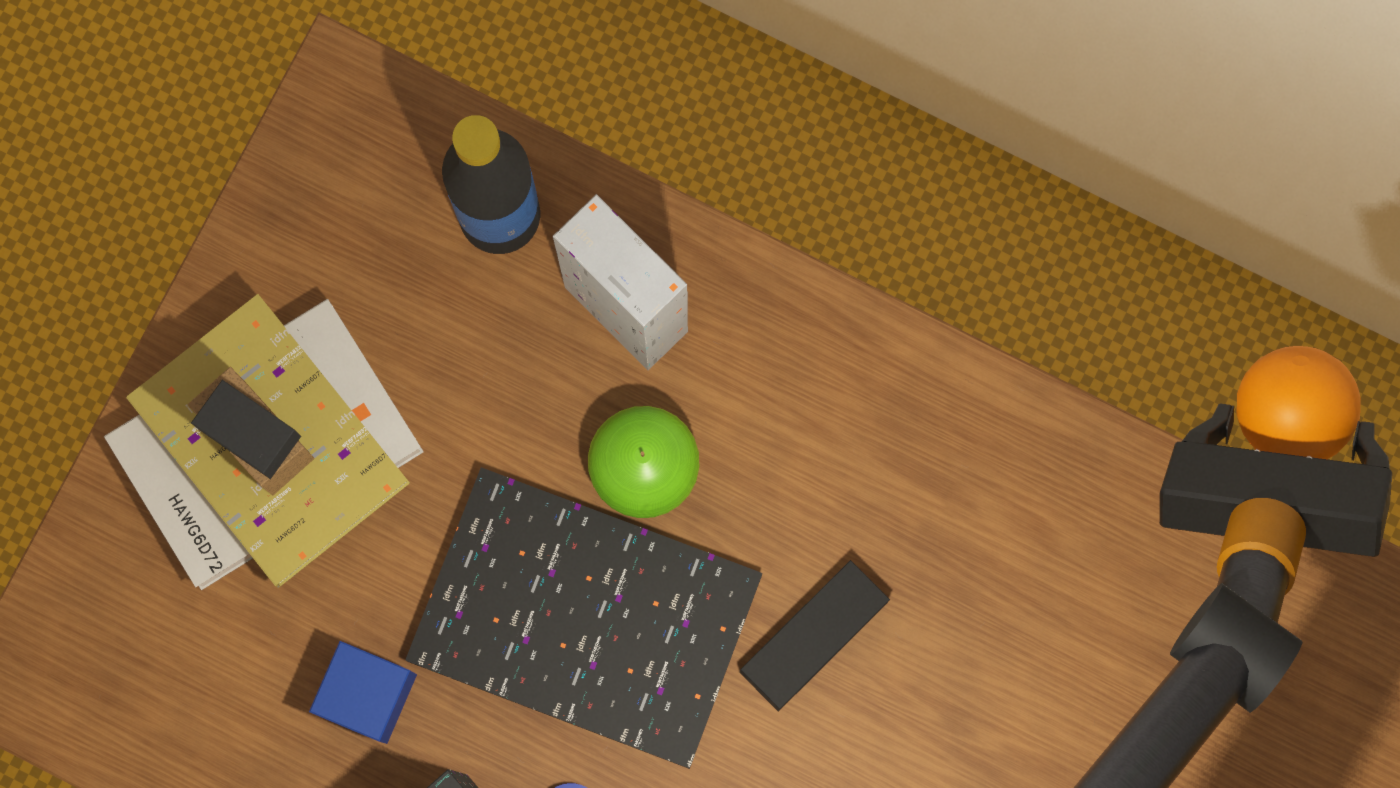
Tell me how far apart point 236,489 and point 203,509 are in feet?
0.11

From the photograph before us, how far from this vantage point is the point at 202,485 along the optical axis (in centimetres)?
201.2

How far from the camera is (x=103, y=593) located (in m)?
2.04

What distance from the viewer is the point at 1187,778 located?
202.3 centimetres

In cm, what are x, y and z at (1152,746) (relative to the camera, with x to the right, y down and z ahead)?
(26.6, 20.7, 167.2)

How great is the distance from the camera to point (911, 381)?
6.779ft

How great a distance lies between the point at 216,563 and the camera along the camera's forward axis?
202.0 cm

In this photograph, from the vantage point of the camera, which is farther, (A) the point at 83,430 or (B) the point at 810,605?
(A) the point at 83,430

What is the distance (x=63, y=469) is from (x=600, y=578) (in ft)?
3.08

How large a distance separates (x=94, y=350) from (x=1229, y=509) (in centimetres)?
134.2

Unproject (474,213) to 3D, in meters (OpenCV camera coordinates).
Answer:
(-0.154, -0.123, 1.949)

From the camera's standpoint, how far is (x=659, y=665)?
201.5 cm

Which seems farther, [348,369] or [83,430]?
[83,430]

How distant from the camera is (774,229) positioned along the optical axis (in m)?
2.82

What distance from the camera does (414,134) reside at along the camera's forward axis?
2094 millimetres

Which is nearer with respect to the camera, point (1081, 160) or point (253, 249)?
point (253, 249)

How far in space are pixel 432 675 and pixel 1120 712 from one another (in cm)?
49.1
